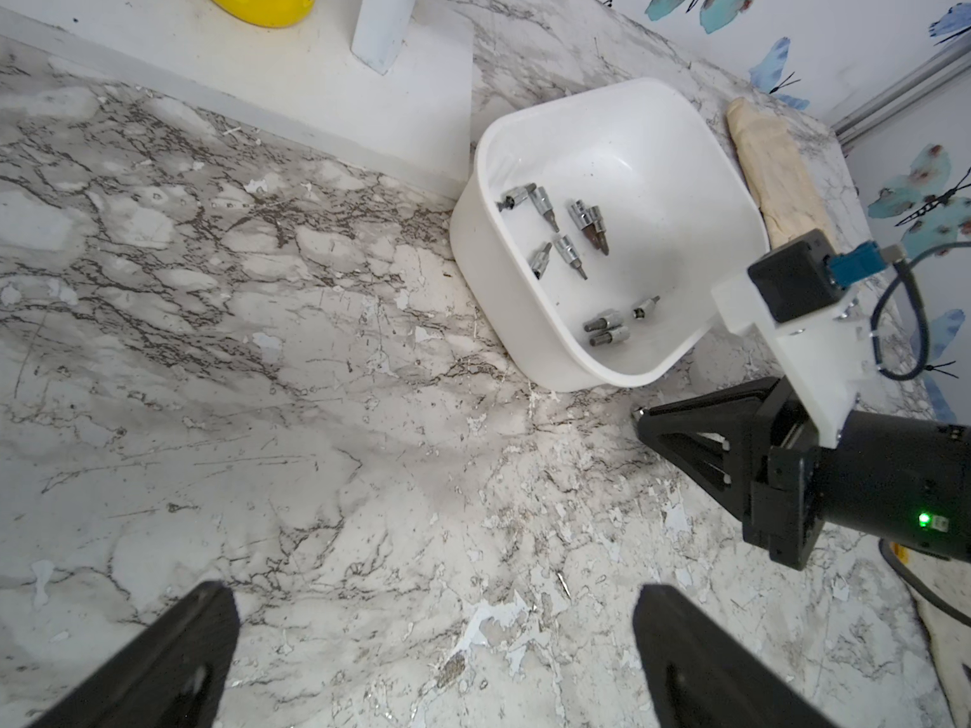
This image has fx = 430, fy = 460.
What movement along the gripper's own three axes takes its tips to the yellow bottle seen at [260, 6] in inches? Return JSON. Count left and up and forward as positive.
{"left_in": 3.8, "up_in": 5.8, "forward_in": 9.2}
